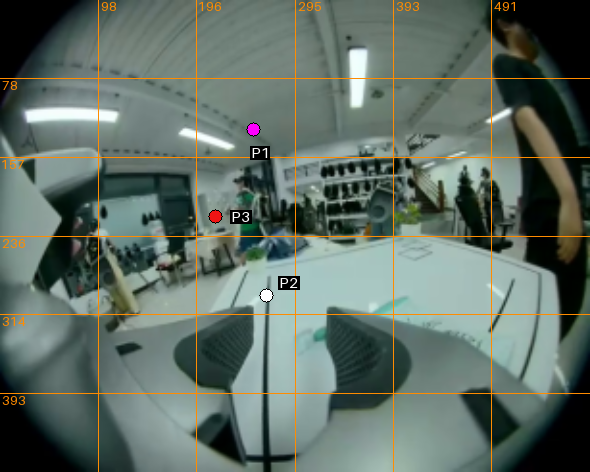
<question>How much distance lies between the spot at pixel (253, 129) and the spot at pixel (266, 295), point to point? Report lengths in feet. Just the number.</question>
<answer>11.2</answer>
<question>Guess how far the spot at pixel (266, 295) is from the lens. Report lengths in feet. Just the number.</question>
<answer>1.0</answer>
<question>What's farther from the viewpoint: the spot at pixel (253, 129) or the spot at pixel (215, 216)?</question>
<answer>spot at pixel (215, 216)</answer>
